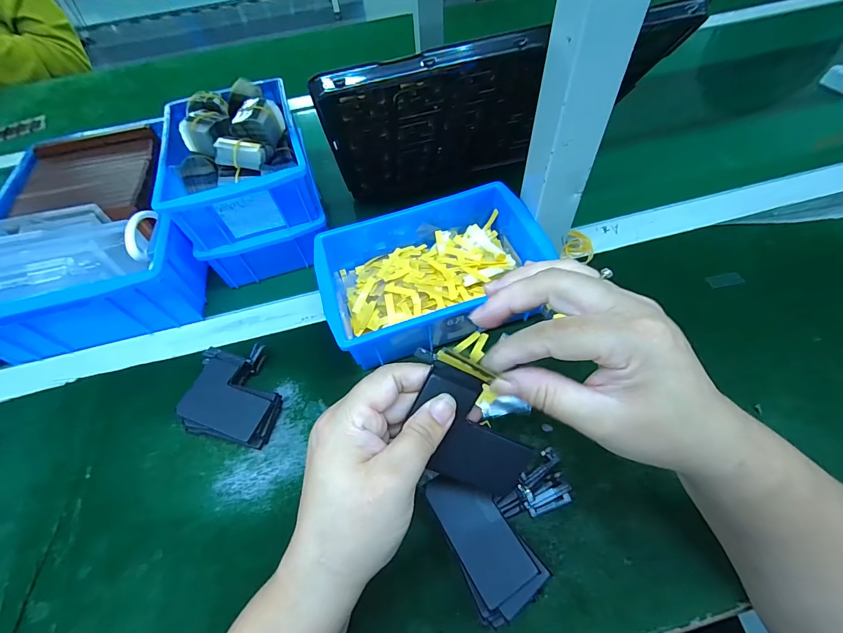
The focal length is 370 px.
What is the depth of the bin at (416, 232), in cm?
35.5
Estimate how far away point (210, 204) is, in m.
0.347
